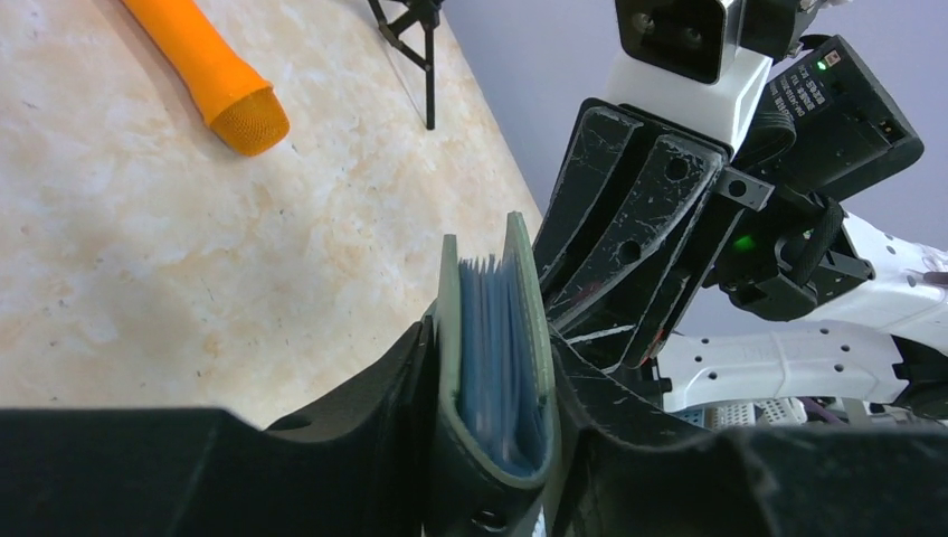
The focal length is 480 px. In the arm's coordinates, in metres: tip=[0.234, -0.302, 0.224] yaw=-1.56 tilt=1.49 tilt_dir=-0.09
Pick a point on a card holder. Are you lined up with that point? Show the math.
Card holder: pixel (495, 439)
Going straight down, the gripper lands at: (177, 433)
Offset right in the picture ≈ -0.032 m (measured in the arm's xy plane; from this camera angle, the point appears right of the landing spot)
Offset up in the picture ≈ -0.044 m
Picture right, in the arm's axes = (cos(yaw), sin(yaw)) = (cos(-1.56), sin(-1.56)) = (0.011, -1.000)
Picture up, in the arm's axes = (-sin(yaw), cos(yaw)) = (1.000, 0.011)
Move = offset right · picture right + offset up · picture up = -0.032 · (0.011, -1.000) + (-0.044) · (1.000, 0.011) = (-0.044, 0.032) m
Target = tip + move = (0.234, -0.302) + (-0.044, 0.032) = (0.190, -0.270) m
Length of the move = √((-0.044)² + 0.032²) = 0.054 m
Lined up (within 0.02 m)? 0.054 ≥ 0.02, so no
